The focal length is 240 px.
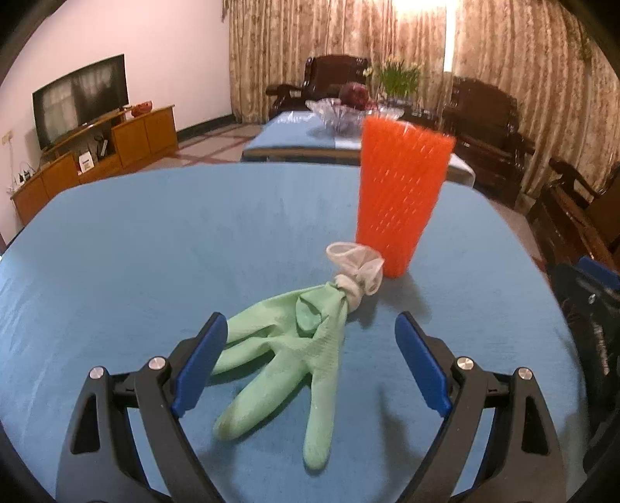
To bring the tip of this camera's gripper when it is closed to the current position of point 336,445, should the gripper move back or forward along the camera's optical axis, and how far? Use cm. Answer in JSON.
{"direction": "back", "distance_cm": 2.0}

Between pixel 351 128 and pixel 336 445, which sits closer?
pixel 336 445

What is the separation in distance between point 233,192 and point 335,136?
374 mm

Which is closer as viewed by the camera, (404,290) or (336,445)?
(336,445)

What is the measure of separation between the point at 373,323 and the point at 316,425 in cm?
9.4

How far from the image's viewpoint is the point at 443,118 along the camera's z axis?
4.711 ft

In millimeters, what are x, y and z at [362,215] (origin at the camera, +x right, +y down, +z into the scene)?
(46, -35, 211)

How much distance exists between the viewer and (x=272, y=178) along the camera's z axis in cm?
37.1

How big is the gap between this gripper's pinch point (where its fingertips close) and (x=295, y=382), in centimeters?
4.7

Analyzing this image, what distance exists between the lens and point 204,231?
0.27 metres

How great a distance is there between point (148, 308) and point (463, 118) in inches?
98.76

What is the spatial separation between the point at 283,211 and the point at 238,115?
3714mm

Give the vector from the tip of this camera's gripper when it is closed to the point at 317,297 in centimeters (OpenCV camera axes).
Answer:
(0.5, -0.3, 4.3)

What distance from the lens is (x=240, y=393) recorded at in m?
0.13

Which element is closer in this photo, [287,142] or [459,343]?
[459,343]

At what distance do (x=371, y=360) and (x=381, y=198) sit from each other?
126mm

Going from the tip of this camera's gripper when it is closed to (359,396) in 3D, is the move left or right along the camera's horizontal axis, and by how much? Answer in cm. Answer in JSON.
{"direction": "right", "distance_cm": 3.2}

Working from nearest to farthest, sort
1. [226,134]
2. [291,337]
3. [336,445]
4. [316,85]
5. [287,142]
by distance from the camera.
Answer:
1. [336,445]
2. [291,337]
3. [287,142]
4. [316,85]
5. [226,134]

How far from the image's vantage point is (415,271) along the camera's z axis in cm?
22.3

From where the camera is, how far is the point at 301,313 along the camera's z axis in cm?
17.1

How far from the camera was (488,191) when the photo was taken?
149.9 centimetres

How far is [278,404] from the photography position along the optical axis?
0.408ft

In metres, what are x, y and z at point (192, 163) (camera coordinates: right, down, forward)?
(-1.103, -0.842, 1.894)

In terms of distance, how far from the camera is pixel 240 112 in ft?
10.19

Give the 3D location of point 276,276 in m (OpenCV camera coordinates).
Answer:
(-0.032, 0.020, 0.216)

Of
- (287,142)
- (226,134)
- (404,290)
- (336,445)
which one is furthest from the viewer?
(226,134)

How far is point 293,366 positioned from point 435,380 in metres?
0.09
